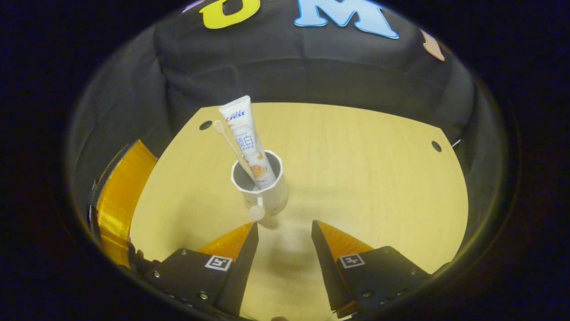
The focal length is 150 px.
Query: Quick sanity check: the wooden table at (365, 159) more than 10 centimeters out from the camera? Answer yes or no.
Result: yes
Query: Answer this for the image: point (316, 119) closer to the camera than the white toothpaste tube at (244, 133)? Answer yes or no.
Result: no
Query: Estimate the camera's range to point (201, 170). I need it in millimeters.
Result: 341 millimeters
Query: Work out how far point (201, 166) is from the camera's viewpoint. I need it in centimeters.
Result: 35.0 centimeters
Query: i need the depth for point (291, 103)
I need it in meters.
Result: 0.461 meters
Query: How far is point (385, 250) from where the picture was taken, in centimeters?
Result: 6.3 centimeters
